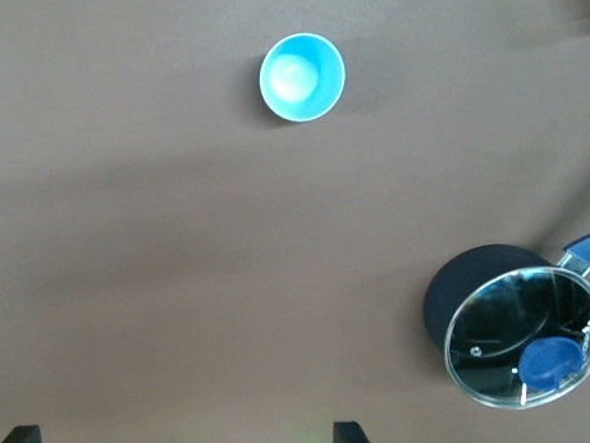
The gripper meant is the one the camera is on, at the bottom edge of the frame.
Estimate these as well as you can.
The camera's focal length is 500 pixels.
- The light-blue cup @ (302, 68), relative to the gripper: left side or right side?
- right
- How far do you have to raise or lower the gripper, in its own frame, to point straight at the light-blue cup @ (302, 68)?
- up 0.206 m
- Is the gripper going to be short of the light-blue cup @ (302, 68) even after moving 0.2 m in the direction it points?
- yes
